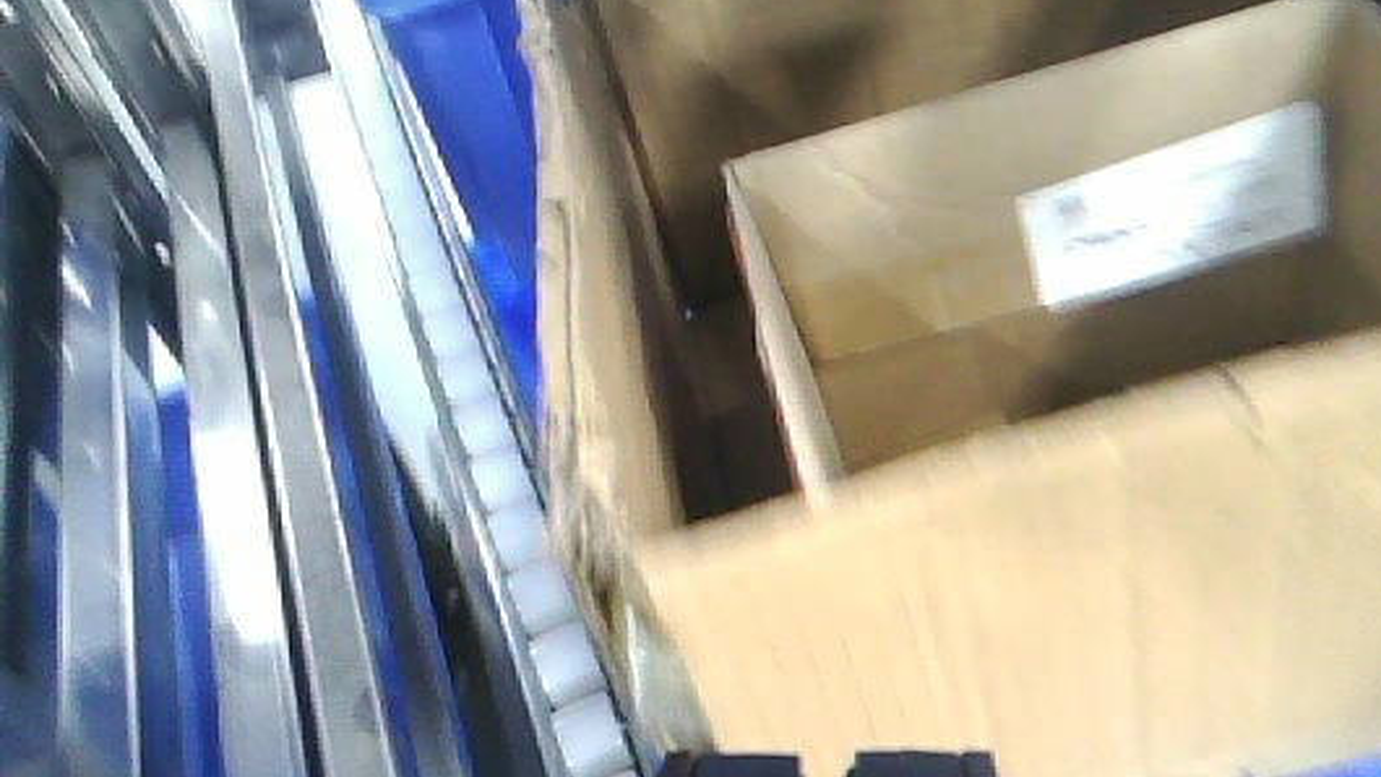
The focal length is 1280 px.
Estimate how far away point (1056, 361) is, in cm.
46.0
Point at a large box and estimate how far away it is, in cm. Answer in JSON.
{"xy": [1252, 559], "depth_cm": 27.2}
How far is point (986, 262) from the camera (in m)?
0.436
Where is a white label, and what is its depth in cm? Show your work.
Position in the image: (1173, 209)
Endpoints: (1027, 262), (1323, 163)
Span in the image = √((1323 − 1027)² + (262 − 163)²) = 312 px
True span ≈ 9.8 cm
Distance = focal length × true span ÷ span in the image = 1280 × 9.8 ÷ 312 = 40.2 cm
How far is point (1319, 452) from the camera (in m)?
0.247
